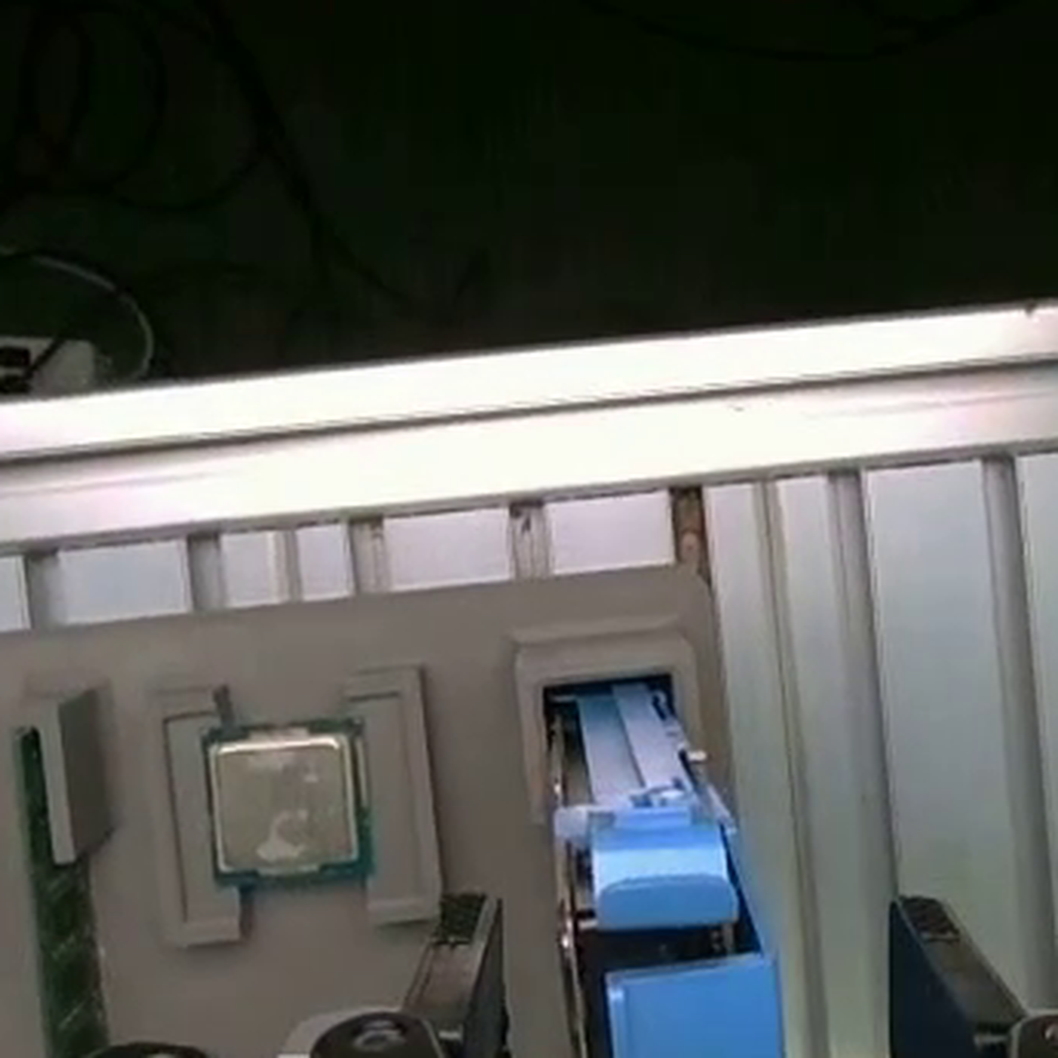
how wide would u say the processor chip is 3.5 centimeters
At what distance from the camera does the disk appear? 14.3 centimeters
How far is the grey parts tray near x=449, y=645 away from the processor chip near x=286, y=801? 5.1 centimeters
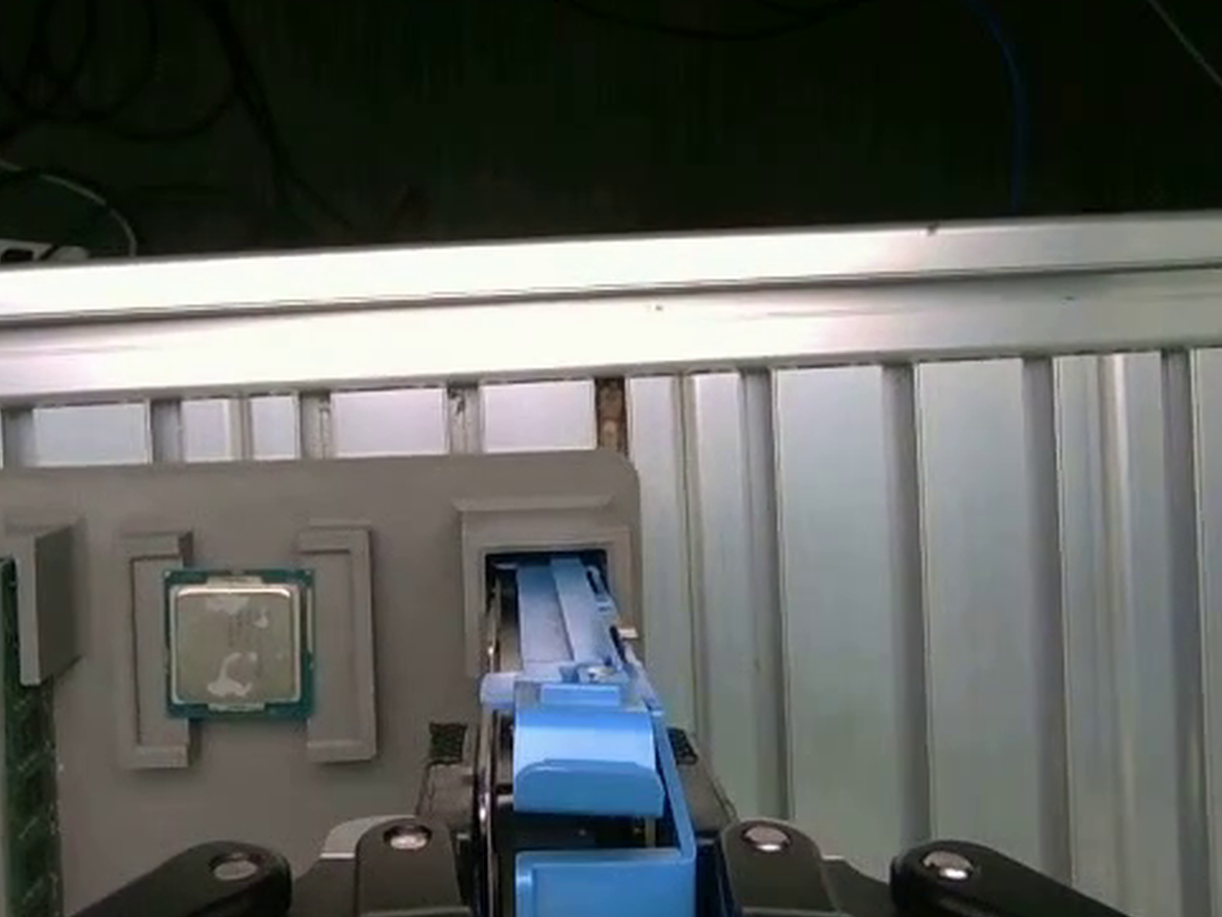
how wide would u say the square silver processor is 3.7 centimeters
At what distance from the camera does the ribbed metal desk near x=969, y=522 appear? 27.8 centimeters
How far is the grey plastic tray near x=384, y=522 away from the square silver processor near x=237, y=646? 4.8 centimeters
